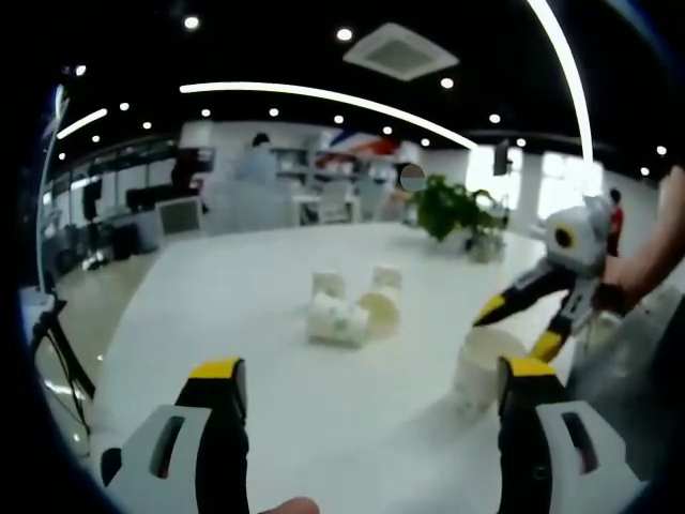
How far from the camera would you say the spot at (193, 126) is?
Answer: Looks like 301.2 cm.
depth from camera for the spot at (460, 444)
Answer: Its depth is about 17.0 cm.
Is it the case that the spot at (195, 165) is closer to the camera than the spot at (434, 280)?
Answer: No.
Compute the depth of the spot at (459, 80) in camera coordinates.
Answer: 255.8 cm or so.
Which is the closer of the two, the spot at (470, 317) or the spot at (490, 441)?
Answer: Looks like the spot at (490, 441).
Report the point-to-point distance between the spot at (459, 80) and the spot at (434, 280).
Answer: About 379.8 cm.
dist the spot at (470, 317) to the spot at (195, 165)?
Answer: Just about 304.8 cm.
